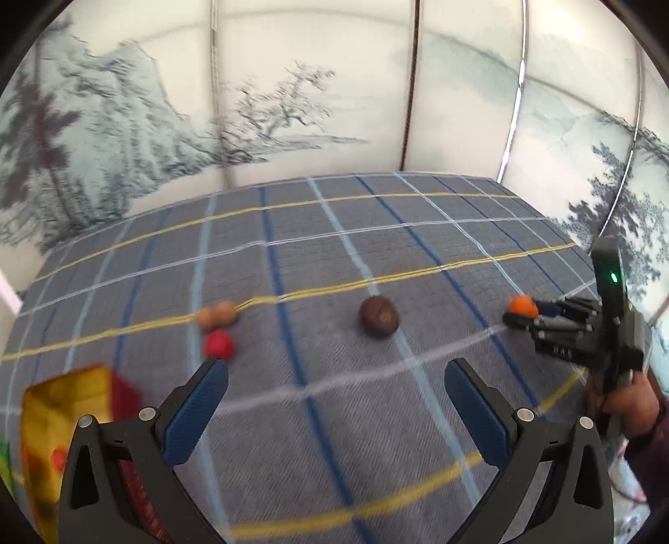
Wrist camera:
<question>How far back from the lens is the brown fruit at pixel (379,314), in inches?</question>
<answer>Somewhere near 9.2 in.</answer>
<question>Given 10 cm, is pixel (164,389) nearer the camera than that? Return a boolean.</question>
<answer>False</answer>
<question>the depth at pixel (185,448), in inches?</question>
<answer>Depth: 2.4 in.</answer>
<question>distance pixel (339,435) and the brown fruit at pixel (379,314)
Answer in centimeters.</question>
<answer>About 11.4 cm.</answer>
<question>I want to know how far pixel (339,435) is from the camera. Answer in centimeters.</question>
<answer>Approximately 17.5 cm.</answer>
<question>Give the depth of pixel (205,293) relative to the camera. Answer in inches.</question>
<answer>Roughly 11.0 in from the viewpoint.</answer>
